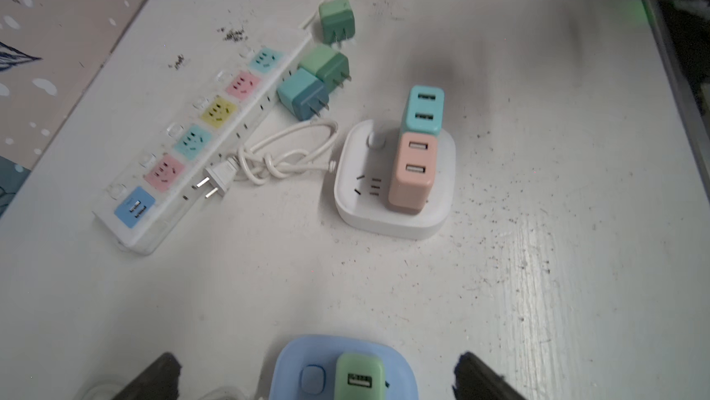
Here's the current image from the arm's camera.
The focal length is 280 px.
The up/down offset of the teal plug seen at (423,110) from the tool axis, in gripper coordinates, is 0.053 m up.
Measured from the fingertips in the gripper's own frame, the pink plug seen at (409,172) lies 0.065 m right, 0.022 m up and 0.114 m forward.
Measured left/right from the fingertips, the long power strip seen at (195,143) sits 0.124 m left.
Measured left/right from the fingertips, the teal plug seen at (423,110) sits 0.082 m right.
